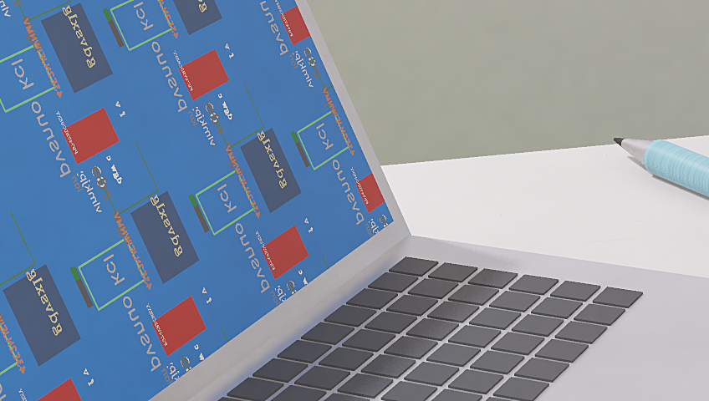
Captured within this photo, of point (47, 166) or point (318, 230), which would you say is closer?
point (47, 166)

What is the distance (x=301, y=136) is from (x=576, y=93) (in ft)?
8.338

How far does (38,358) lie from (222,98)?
0.560 ft

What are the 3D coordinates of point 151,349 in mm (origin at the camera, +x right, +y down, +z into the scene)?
(-77, 57, 859)

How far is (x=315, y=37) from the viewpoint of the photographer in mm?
1002

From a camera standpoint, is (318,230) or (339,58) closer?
(318,230)

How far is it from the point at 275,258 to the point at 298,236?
0.81 inches

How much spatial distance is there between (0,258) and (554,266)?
26.8 centimetres

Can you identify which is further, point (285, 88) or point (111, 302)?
point (285, 88)

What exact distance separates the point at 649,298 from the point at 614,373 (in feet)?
0.243

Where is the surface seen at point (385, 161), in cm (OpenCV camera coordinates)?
(4.9, -6.3, 365.6)

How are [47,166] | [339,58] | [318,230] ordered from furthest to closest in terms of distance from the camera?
[339,58]
[318,230]
[47,166]

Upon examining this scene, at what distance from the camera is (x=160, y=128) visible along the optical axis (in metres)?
0.899

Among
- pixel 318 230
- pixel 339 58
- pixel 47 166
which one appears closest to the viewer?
pixel 47 166

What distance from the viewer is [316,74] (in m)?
0.994

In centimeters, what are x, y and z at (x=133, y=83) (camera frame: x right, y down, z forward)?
(-8.7, -4.6, 89.3)

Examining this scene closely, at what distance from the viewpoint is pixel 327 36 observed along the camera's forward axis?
361.8cm

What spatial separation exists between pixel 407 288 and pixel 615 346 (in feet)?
0.350

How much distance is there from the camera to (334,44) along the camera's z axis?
11.871 ft

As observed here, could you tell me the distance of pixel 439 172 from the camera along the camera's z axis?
1.127 m

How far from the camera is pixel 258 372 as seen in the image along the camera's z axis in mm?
887

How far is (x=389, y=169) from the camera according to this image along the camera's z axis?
1.136 m

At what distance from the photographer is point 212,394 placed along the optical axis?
2.861 ft
